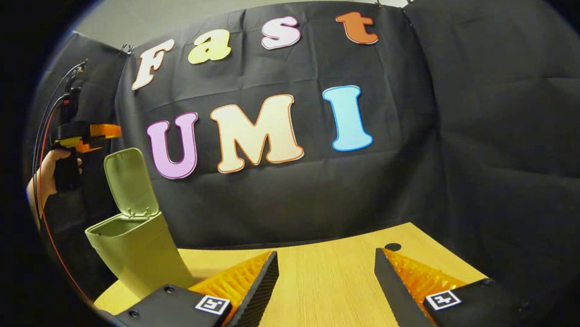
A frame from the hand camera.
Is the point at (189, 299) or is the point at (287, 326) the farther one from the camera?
the point at (287, 326)
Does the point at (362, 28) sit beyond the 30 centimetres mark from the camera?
yes
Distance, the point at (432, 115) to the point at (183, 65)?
127.1 centimetres
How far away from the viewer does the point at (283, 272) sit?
53.4 centimetres
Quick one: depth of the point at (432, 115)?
79.2 centimetres
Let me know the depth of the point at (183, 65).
85.3 centimetres
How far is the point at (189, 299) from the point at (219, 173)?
80.1 centimetres
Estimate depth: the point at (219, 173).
82.6 centimetres
